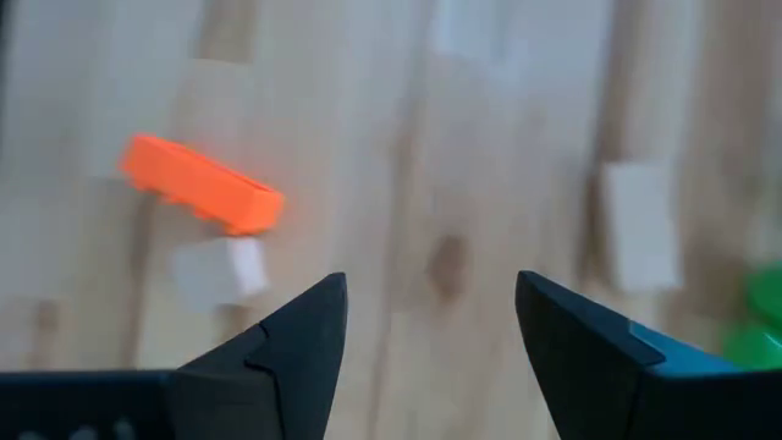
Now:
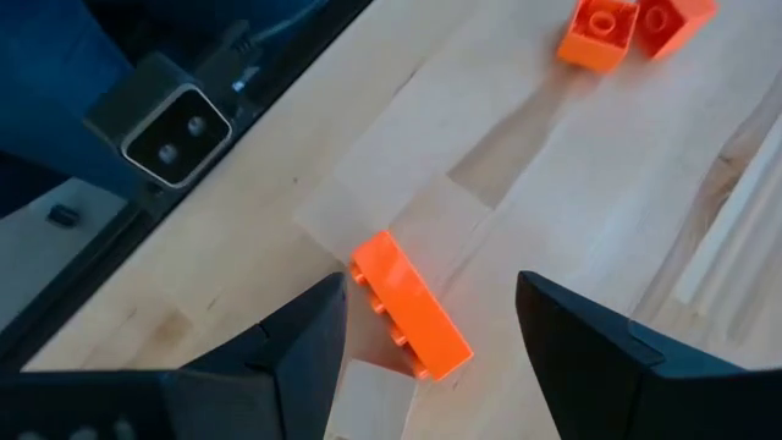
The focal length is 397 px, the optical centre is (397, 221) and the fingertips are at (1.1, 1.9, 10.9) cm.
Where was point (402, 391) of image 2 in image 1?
[225, 252]
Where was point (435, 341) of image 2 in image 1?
[240, 206]
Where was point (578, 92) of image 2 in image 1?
out of view
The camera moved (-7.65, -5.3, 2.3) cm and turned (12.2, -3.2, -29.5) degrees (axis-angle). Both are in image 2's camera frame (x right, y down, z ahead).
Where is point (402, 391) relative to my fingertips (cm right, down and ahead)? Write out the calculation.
Match in image 1: (225, 252)
Lens distortion: small
Corrected for the turn = (225, 252) rotated by (-12.2, 3.2, 29.5) degrees = (233, 250)
Parallax in x = 233 − 402 = -169 px
Pixels from centre = 233 − 397 = -164 px
Depth = (focal length × move right − pixels from centre × move ahead) ÷ parallax = (397 × (-7.65) − (-164) × 2.3) ÷ (-169) = (-3037.05 − (-377.2)) ÷ (-169) = -2659.85 ÷ (-169) = 15.7 cm
Right of the camera = (x − centre x) × depth ÷ focal length = (402 − 397) × 15.7 ÷ 397 = 0.2 cm
Down from the camera = (y − centre y) × depth ÷ focal length = (391 − 221) × 15.7 ÷ 397 = 6.7 cm
Offset = (right, down, depth) − fingertips = (0.2, 6.7, 15.7) − (1.1, 1.9, 10.9) = (-0.9, 4.8, 4.8) cm
Would closing now pinch that exact spot? no
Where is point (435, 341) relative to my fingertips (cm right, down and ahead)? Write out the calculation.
Match in image 1: (240, 206)
Lens distortion: small
Corrected for the turn = (240, 206) rotated by (-12.2, 3.2, 29.5) degrees = (271, 218)
Parallax in x = 271 − 435 = -164 px
Pixels from centre = 271 − 397 = -126 px
Depth = (focal length × move right − pixels from centre × move ahead) ÷ parallax = (397 × (-7.65) − (-126) × 2.3) ÷ (-164) = (-3037.05 − (-289.8)) ÷ (-164) = -2747.25 ÷ (-164) = 16.8 cm
Right of the camera = (x − centre x) × depth ÷ focal length = (435 − 397) × 16.8 ÷ 397 = 1.6 cm
Down from the camera = (y − centre y) × depth ÷ focal length = (341 − 221) × 16.8 ÷ 397 = 5.1 cm
Offset = (right, down, depth) − fingertips = (1.6, 5.1, 16.8) − (1.1, 1.9, 10.9) = (0.5, 3.2, 5.9) cm
Would closing now pinch that exact spot? no
